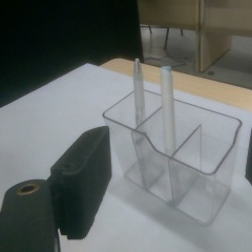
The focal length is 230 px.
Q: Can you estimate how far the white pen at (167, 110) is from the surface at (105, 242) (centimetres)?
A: roughly 15.1 centimetres
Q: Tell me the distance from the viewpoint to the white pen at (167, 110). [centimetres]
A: It's 23.3 centimetres away.
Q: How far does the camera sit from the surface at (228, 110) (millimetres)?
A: Looks like 365 millimetres.
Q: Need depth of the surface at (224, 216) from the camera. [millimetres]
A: Approximately 231 millimetres.
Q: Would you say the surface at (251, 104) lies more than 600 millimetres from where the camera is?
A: No.
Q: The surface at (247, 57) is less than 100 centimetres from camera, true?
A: No.
